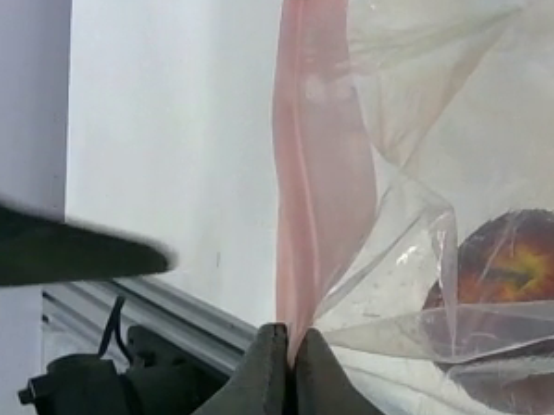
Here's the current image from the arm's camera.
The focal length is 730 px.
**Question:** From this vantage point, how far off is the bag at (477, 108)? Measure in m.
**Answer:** 0.355

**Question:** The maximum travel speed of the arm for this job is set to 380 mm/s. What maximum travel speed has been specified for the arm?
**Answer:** The specified maximum travel speed is 380 mm/s.

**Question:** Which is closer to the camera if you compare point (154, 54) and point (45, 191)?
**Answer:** point (154, 54)

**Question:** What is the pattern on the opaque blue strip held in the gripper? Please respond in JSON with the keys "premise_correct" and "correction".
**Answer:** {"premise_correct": false, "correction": "The strip held in the gripper is translucent and pink, not opaque and blue."}

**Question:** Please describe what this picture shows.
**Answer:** A dark gripper pinches the pink edge of a clear plastic bag over a white surface, with a dark red and yellow fruit visible at the right and black equipment beside a metal rail at the lower left.

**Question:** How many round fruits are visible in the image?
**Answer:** One fruit.

